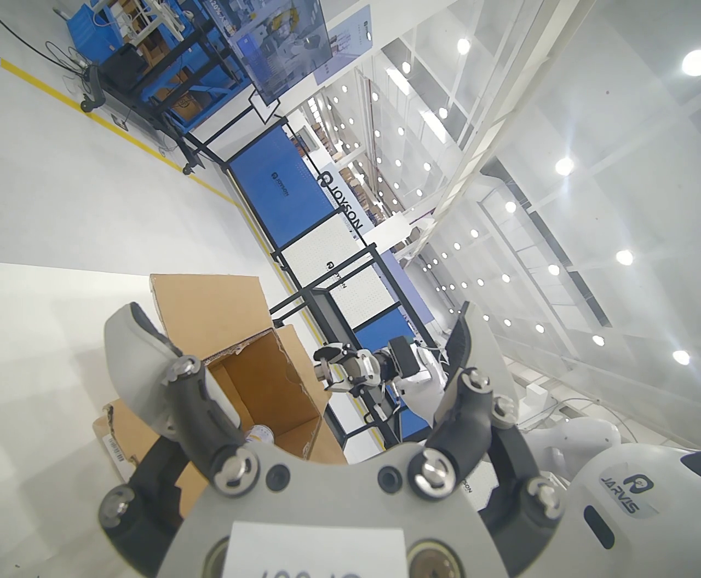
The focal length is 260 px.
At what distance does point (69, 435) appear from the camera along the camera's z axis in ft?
0.949

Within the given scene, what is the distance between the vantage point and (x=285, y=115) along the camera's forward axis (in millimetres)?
3333

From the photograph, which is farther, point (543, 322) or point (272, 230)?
point (543, 322)

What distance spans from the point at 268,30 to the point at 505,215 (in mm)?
5076

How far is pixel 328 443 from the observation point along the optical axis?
0.534m

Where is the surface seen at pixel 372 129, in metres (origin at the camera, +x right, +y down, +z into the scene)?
(0.826, -3.614, 5.675)

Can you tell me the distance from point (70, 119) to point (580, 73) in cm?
548.8

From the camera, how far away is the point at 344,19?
2.535m

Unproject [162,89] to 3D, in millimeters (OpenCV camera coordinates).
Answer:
(-1661, -1963, 2369)

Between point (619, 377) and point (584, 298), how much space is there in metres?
1.577

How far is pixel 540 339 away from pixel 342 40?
6862 millimetres

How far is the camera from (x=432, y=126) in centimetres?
461.2

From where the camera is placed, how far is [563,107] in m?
3.543

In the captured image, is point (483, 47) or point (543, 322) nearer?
point (483, 47)

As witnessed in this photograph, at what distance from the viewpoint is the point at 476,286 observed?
21.013 feet

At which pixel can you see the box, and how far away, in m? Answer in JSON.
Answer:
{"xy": [262, 377], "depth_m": 0.593}

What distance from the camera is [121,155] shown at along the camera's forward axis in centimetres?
171.2
